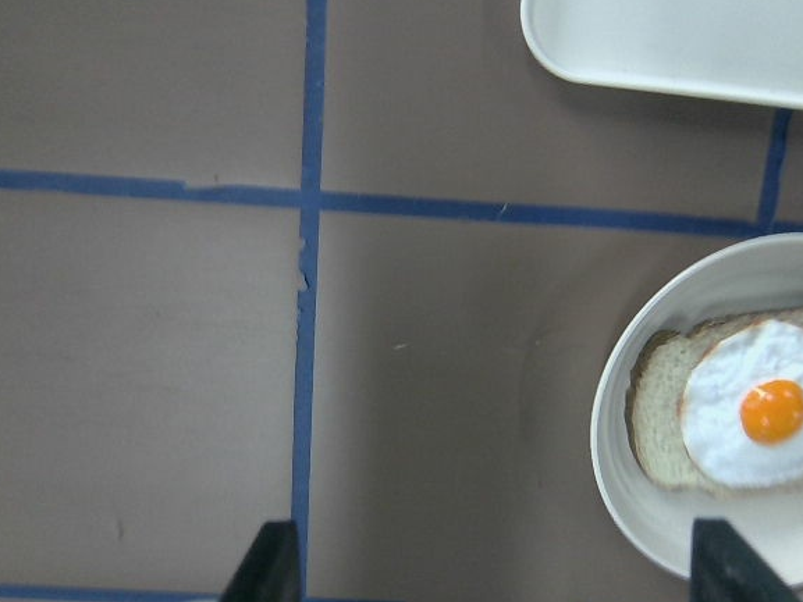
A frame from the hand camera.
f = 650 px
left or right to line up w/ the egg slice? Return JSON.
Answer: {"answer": "right"}
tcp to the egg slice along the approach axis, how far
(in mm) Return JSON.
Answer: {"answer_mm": 171}
